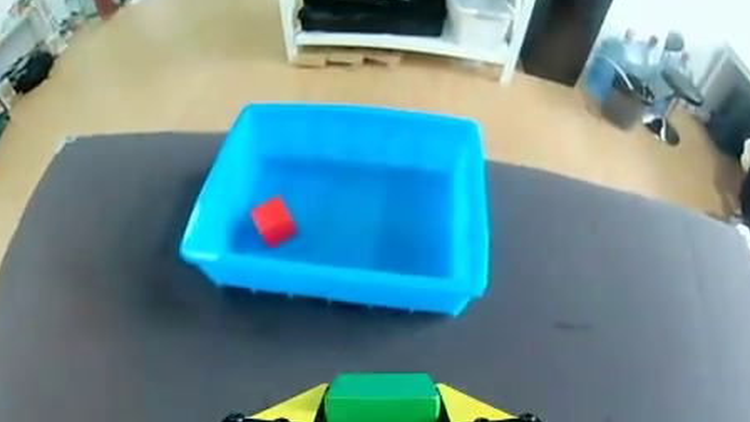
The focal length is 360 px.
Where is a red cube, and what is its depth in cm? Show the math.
Position in the image: (273, 220)
Edge pixels: (264, 203), (283, 241)
Size in the image = sqrt((283 - 264)^2 + (241 - 203)^2) = 42 px
Real size: about 3.7 cm
Distance from the camera = focal length * real size / size in the image = 360 * 3.7 / 42 = 31.7 cm
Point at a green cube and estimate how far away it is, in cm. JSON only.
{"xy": [382, 416], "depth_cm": 9.3}
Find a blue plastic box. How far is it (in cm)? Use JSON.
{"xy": [382, 186], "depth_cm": 35.0}
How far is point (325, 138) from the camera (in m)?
0.328
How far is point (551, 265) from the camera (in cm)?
32.4
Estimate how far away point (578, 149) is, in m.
1.414
